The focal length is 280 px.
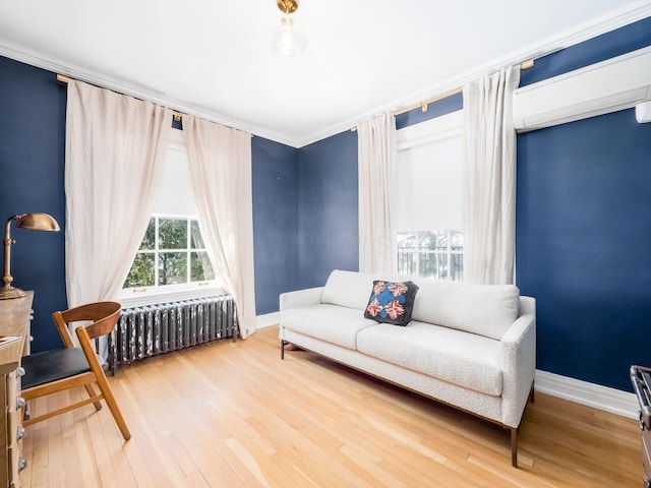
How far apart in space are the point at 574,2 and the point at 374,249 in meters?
2.49

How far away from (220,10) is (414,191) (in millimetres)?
2355

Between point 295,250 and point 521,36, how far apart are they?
11.6 feet

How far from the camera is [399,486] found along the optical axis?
56.1 inches

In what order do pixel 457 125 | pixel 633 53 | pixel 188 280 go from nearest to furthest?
pixel 633 53 → pixel 457 125 → pixel 188 280

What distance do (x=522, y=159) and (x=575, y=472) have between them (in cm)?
220

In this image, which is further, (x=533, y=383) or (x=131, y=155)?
(x=131, y=155)

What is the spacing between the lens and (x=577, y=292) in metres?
2.21

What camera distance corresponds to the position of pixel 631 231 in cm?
202

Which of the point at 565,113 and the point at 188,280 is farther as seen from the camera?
the point at 188,280

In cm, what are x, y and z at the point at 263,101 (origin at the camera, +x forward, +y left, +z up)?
(323, 70, 163)

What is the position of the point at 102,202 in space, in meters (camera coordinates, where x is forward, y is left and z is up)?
(2.69, 2.12, 0.39)

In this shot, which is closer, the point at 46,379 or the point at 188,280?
the point at 46,379

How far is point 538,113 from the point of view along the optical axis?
88.4 inches

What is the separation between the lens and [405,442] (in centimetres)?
174

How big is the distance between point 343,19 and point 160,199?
257cm

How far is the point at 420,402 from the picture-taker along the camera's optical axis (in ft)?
7.15

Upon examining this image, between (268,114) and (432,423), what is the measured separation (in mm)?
3614

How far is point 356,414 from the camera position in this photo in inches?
79.9

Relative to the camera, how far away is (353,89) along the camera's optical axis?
301cm

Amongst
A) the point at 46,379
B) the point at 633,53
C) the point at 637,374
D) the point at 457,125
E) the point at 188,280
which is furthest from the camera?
the point at 188,280

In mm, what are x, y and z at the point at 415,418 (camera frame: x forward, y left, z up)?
(1976, -630, -1221)

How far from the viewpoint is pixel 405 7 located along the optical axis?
1.94 metres
